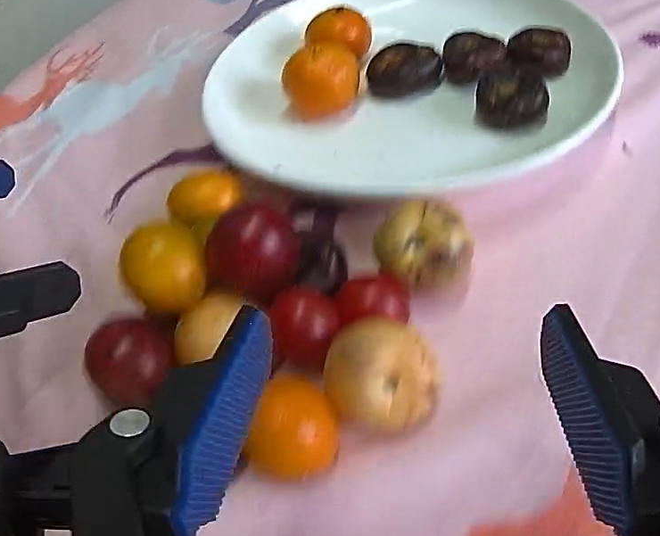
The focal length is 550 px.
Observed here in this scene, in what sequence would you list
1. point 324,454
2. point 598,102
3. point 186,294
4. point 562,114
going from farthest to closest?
point 562,114
point 598,102
point 186,294
point 324,454

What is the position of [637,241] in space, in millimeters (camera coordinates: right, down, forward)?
(141, -9, 226)

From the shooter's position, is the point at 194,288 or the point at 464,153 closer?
the point at 194,288

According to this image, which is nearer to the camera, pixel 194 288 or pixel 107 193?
pixel 194 288

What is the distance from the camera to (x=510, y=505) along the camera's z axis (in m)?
0.168

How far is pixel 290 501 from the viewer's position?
187mm

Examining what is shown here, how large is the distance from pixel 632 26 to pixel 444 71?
0.175 metres

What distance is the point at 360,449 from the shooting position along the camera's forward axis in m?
0.195

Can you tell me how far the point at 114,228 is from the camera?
0.308 meters

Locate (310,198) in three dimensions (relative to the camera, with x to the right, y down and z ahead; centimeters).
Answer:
(-1.0, -3.6, 28.6)

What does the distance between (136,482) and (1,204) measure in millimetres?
346

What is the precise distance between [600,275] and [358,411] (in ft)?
0.400

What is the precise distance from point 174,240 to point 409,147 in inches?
5.64

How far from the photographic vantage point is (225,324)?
8.36 inches

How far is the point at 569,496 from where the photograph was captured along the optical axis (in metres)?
0.164

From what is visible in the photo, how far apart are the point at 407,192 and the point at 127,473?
0.180 meters

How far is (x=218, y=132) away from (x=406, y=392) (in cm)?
17.8

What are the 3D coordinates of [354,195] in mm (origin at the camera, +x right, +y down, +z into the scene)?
(11, -31, 237)

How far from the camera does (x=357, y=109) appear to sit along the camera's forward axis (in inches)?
12.87

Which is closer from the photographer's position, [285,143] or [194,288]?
[194,288]

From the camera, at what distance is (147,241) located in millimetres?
212

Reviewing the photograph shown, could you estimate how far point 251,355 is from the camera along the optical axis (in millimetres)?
112

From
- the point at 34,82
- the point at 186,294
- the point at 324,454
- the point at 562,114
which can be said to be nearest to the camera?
the point at 324,454
